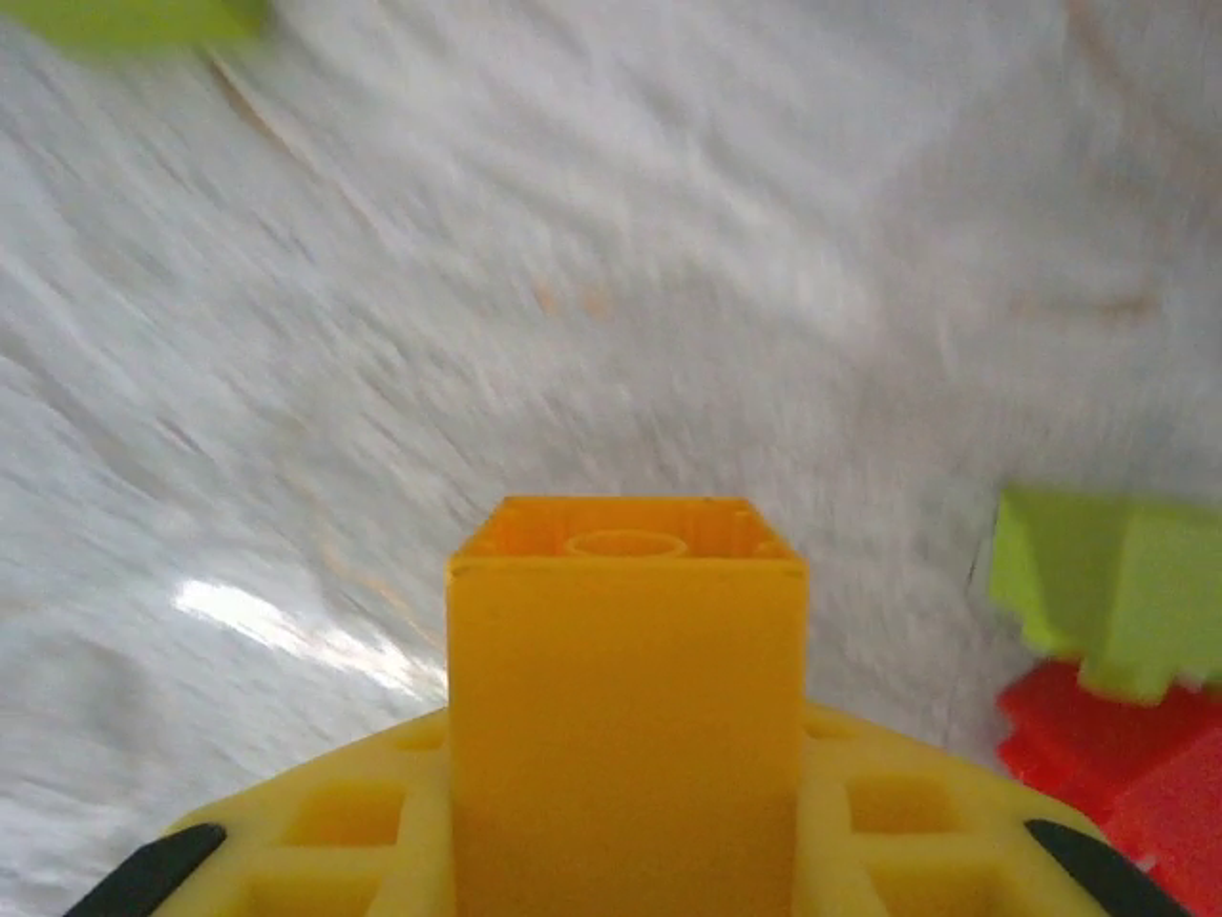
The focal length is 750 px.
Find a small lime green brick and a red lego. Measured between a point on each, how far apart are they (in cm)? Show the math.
Small lime green brick: pixel (1110, 577), depth: about 9.0 cm
Red lego: pixel (1138, 768), depth: about 9.0 cm
Difference across the image: about 2.4 cm
Depth difference = 9.0 - 9.0 = 0.0 cm
Total distance = sqrt(difference across the image^2 + depth difference^2) = sqrt(2.4^2 + 0.0^2) = 2.4 cm
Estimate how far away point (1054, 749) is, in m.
0.104
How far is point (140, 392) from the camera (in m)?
0.123
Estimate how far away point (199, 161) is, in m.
0.120
